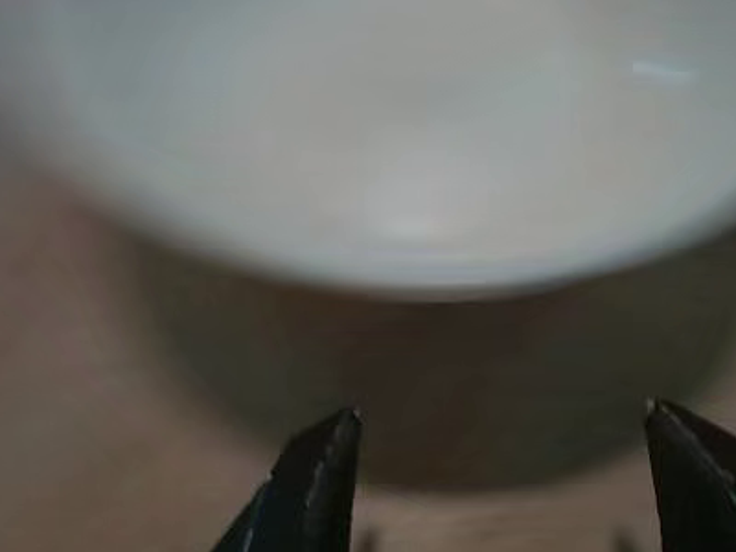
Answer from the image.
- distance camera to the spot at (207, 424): 13.9 cm.
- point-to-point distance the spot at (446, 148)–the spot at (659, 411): 8.2 cm.
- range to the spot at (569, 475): 12.8 cm.
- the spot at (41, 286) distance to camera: 15.7 cm.
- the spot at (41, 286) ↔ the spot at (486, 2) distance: 12.0 cm.
